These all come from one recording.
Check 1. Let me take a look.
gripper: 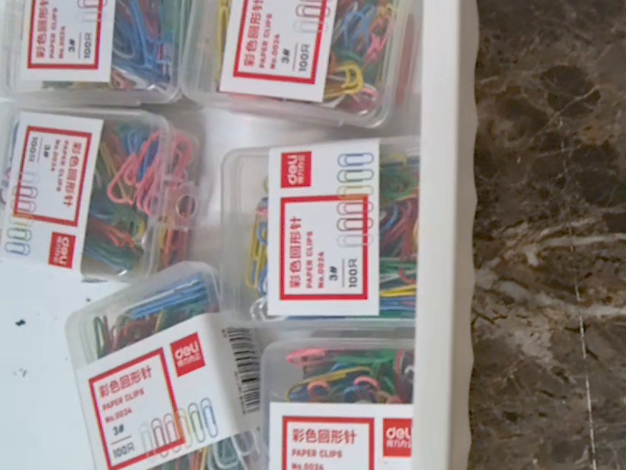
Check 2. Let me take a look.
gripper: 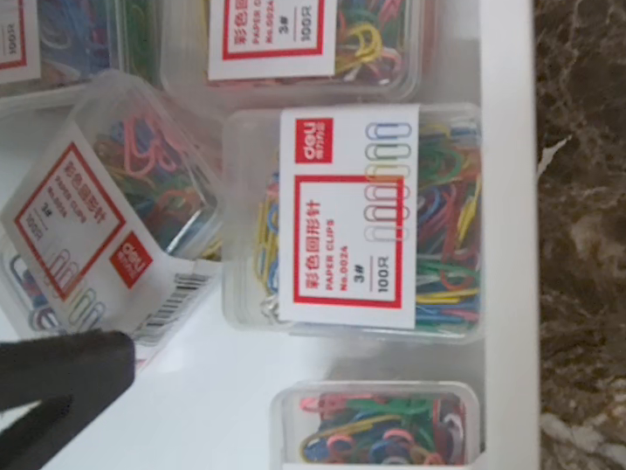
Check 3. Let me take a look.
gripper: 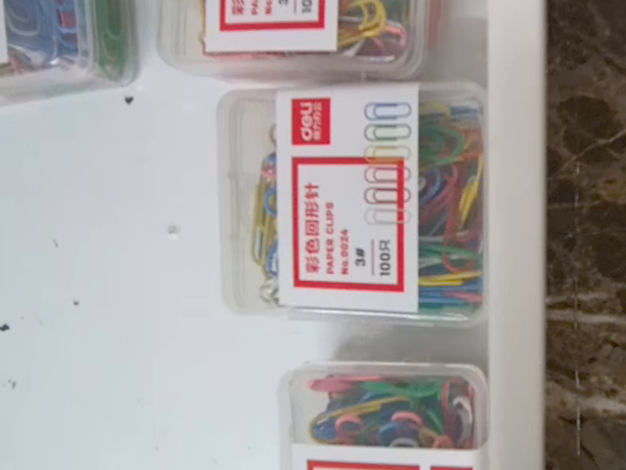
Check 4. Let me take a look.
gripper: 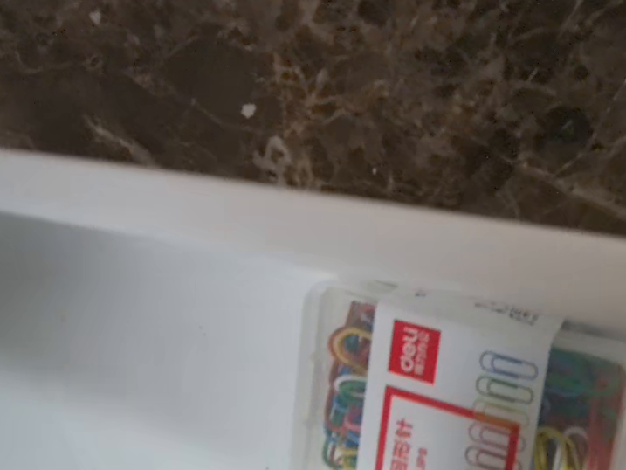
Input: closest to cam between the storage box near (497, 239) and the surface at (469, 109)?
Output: the storage box near (497, 239)
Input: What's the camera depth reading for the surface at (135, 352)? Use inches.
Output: 7.6 inches
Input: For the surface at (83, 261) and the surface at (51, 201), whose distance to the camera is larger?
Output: the surface at (83, 261)
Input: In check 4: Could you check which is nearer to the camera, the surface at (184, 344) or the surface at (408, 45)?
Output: the surface at (408, 45)
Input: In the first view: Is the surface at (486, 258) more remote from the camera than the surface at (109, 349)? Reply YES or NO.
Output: NO
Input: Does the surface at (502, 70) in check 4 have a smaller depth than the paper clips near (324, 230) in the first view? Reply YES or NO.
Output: YES
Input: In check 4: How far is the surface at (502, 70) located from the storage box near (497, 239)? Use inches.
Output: 3.1 inches
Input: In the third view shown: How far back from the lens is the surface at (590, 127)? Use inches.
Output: 5.4 inches
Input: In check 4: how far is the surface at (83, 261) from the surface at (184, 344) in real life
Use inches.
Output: 1.6 inches
